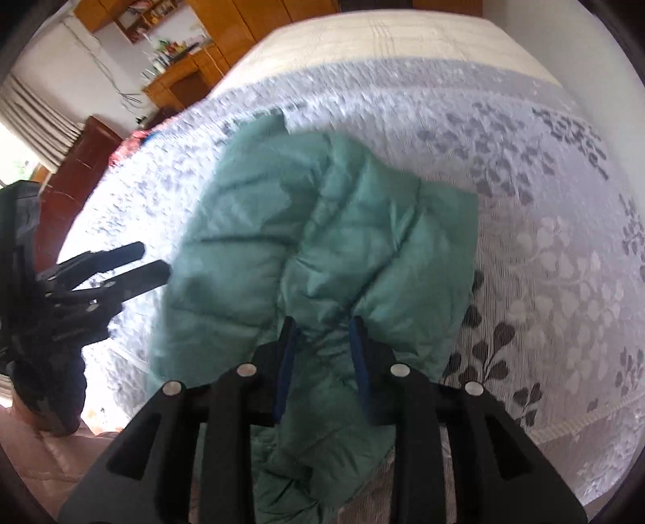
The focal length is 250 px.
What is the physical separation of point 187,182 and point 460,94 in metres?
0.519

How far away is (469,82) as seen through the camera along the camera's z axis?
11.66 inches

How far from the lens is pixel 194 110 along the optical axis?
0.497 m

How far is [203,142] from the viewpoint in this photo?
437 mm

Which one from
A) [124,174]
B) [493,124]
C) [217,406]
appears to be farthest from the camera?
[124,174]

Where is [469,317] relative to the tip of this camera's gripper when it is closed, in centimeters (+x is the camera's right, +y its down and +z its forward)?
(13.2, 1.3, 6.3)

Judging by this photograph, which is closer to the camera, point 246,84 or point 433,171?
point 433,171

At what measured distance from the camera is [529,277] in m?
0.183

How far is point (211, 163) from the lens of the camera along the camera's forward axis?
0.395 metres

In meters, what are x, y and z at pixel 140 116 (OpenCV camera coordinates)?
(-2.147, -1.720, 1.873)

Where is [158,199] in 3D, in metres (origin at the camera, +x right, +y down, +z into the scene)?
(-0.348, -0.134, 0.420)

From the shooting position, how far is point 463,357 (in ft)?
0.597

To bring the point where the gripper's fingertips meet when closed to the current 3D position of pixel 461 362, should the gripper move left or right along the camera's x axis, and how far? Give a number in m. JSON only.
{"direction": "right", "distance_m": 0.122}

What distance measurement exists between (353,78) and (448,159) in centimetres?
27.4

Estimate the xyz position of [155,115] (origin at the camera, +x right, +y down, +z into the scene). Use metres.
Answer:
(-1.873, -1.642, 1.865)

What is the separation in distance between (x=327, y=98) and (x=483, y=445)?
47.4 centimetres

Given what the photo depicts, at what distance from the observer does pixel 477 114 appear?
0.266 meters

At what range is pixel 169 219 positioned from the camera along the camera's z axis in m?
0.373

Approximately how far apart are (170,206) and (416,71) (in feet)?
1.775

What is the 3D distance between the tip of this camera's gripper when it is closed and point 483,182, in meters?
0.250

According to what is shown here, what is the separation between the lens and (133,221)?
0.428 meters

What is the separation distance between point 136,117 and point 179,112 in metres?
0.556

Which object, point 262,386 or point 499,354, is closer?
point 262,386

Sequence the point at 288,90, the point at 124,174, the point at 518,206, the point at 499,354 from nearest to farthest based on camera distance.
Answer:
the point at 499,354 < the point at 518,206 < the point at 288,90 < the point at 124,174

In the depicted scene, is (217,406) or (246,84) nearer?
(217,406)

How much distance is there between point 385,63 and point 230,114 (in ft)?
1.170

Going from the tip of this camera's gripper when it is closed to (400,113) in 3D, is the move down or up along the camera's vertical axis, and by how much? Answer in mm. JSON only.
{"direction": "up", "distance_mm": 260}
